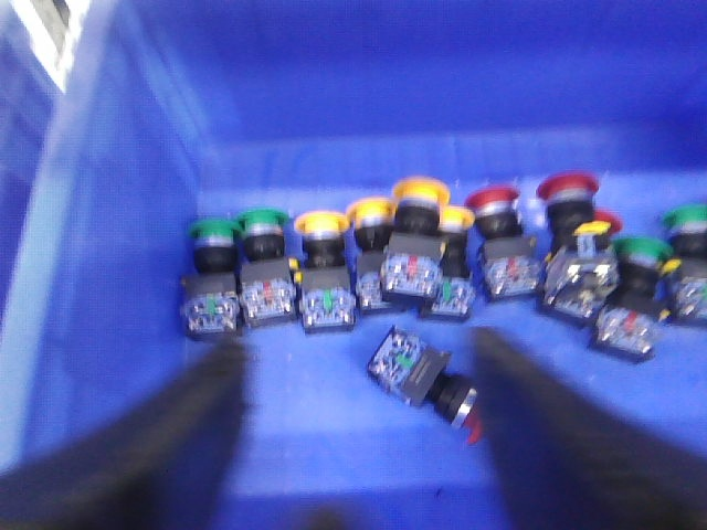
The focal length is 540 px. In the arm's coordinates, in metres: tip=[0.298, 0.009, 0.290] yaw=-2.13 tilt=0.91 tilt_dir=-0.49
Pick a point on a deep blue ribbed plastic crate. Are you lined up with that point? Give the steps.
Deep blue ribbed plastic crate: at (214, 107)
Spot straight below the gripper: (374, 512)
Gap right in the picture ~ -0.103 m
Gap up in the picture ~ 0.233 m
Picture right, in the arm's axes = (cos(yaw), sin(yaw)) = (cos(-2.13), sin(-2.13)) = (-0.531, -0.848)
Picture up, in the arm's axes = (-sin(yaw), cos(yaw)) = (0.848, -0.531)
Move = gap right * picture right + gap up * picture up = -0.103 * (-0.531, -0.848) + 0.233 * (0.848, -0.531) = (0.252, -0.036) m
Goal = tip + move = (0.298, 0.009) + (0.252, -0.036) = (0.550, -0.027) m
Length of the move = sqrt(0.252**2 + (-0.036)**2) = 0.255 m
Lined up (within 0.02 m)? 0.255 >= 0.02, so no
